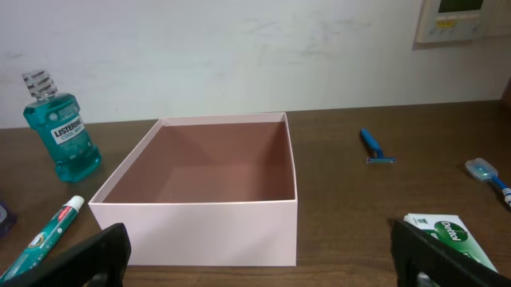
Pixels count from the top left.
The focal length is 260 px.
What about the bottle at 52,115, within 29 centimeters of the jaw tips?
No.
Sideways distance, fingertips to the white label at 68,131?
The arm's lateral step to align the jaws with the white label at 68,131 is 29.1 centimeters left.
I need the approach-axis distance from the fingertips to the white label at 68,131.
The along-axis distance from the fingertips to the white label at 68,131 works out to 29.9 centimeters.
